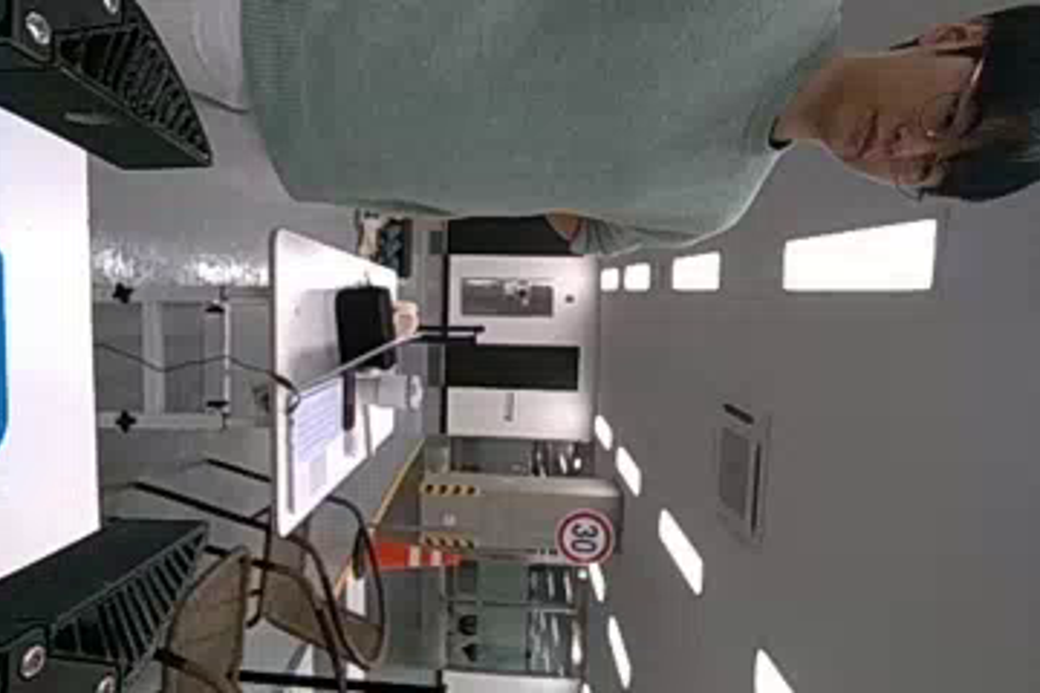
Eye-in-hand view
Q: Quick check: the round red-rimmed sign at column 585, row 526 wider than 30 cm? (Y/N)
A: Y
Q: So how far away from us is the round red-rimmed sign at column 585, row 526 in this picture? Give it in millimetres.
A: roughly 4884 mm
